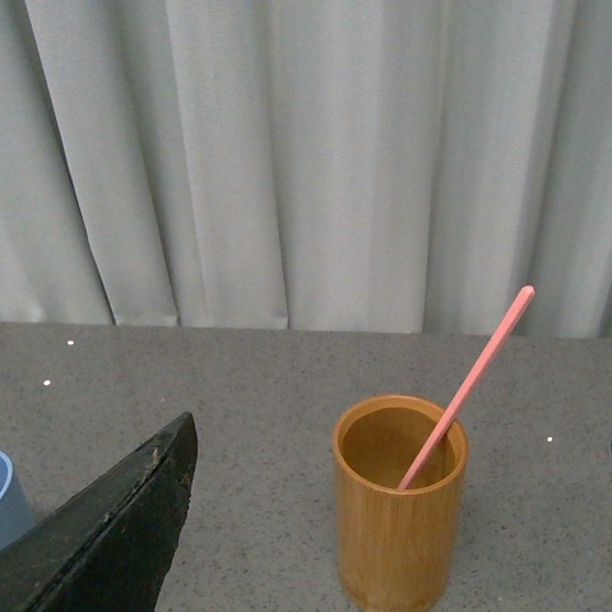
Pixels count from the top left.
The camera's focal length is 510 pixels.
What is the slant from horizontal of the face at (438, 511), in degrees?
around 88 deg

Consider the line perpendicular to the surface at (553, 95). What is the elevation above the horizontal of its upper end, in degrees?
around 2 deg

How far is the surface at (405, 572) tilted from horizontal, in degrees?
around 90 deg

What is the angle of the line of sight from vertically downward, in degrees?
around 60 deg

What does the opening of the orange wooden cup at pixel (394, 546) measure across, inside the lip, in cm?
around 7 cm

